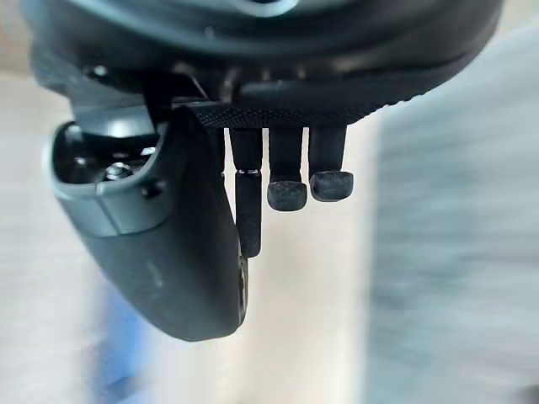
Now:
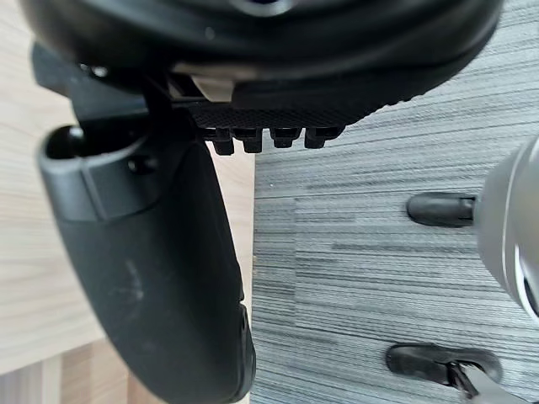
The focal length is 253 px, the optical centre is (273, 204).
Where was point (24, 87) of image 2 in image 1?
hidden
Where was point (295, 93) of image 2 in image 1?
on the gripper
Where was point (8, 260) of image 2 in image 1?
hidden
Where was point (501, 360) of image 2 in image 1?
out of view
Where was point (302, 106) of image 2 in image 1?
on the gripper
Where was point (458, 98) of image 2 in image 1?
out of view
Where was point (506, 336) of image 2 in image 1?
out of view
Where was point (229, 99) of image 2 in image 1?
on the gripper
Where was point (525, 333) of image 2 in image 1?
out of view
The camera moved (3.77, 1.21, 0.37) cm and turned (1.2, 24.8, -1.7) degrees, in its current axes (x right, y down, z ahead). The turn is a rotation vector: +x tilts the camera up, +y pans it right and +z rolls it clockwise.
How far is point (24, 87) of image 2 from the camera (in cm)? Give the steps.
Match in image 1: hidden, so can't triangulate
Depth ~ 24.0 cm
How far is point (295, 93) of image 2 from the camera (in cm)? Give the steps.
Match in image 1: it moves with the camera, so can't triangulate
Depth ~ 5.8 cm
